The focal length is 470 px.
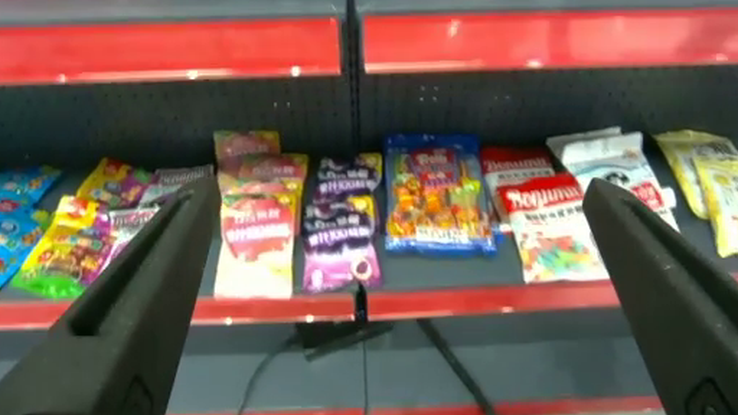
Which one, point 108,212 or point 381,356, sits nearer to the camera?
point 108,212

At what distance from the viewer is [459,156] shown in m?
0.778

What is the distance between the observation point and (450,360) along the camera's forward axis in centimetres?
96.9

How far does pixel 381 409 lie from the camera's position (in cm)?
92.4

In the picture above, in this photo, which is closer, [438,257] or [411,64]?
[411,64]

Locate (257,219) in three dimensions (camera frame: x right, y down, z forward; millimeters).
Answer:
(-167, 20, 704)

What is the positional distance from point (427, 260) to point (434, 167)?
0.523 ft

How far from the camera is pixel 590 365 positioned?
97.7 centimetres

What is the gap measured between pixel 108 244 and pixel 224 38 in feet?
1.630

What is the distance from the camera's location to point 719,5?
36.2 cm

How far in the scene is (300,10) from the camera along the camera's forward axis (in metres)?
0.359

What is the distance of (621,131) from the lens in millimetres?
847

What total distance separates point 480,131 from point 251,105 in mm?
397

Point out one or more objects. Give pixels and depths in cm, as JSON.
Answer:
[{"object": "sweet packets", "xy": [436, 199], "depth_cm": 72.2}]

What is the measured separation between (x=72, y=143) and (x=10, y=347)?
60.4cm

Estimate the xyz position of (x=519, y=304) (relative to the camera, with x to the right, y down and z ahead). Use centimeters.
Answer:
(22.0, 14.3, 68.6)

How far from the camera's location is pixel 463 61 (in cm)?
37.0

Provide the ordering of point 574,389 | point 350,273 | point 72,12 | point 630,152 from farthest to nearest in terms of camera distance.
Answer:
point 574,389 → point 630,152 → point 350,273 → point 72,12
